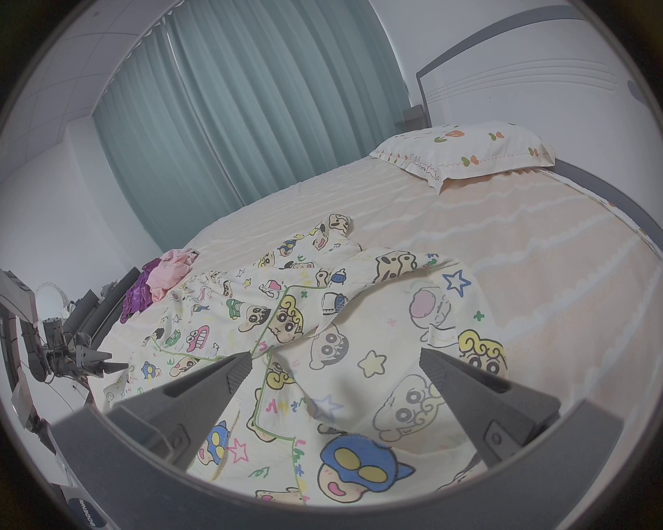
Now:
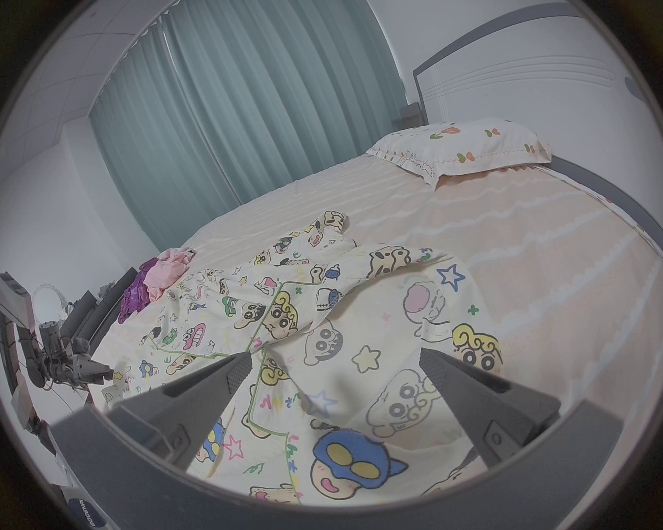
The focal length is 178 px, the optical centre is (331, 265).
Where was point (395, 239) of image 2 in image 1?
[400, 243]
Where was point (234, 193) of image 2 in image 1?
[237, 194]
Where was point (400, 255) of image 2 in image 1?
[406, 260]
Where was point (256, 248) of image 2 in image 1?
[259, 251]
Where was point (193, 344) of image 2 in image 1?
[197, 346]
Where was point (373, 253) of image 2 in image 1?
[379, 257]
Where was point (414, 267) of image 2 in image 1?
[420, 272]
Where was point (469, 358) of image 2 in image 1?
[475, 364]
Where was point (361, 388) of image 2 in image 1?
[367, 392]
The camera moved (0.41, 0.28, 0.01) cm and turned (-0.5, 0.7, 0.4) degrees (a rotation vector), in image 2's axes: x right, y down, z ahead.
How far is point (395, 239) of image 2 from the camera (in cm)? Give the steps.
Same point in image 1: (400, 243)
Lens distortion: small
Without the rotation = (400, 243) rotated by (0.5, -0.7, -0.4) degrees = (397, 241)
Shift in x = 397 - 395 = 2 px, too small to triangulate
Estimated depth ~ 23.4 cm
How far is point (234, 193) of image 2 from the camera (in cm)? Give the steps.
Same point in image 1: (237, 194)
Lens distortion: too large to triangulate
Estimated depth ~ 148.7 cm
